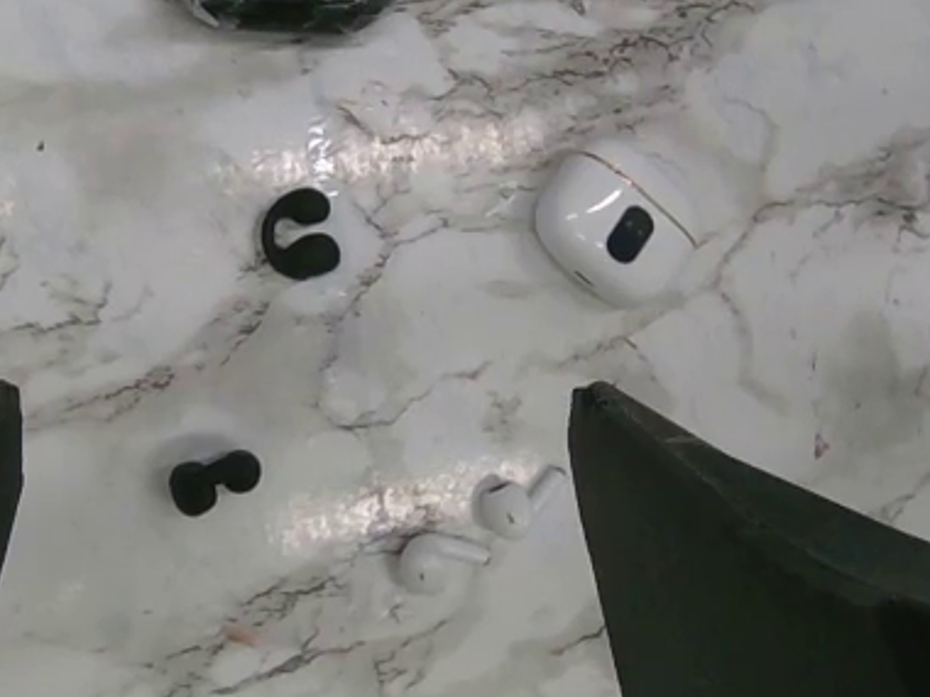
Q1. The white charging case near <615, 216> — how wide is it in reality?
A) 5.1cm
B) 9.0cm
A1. A) 5.1cm

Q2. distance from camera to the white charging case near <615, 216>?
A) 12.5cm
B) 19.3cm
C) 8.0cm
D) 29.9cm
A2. D) 29.9cm

